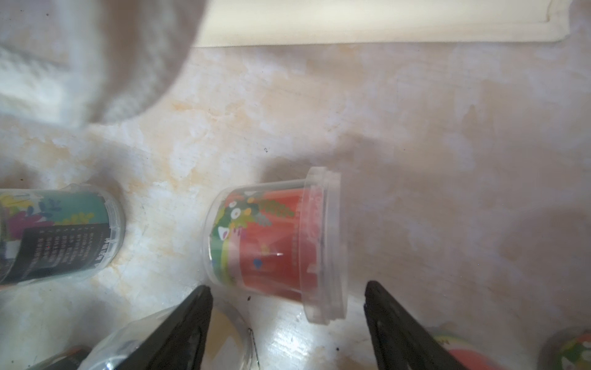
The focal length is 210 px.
the point at (511, 271) depth value - 0.125 m.
distance from camera to the red jar located at (278, 247) - 0.098 m.
the point at (132, 149) depth from viewpoint - 0.178 m.
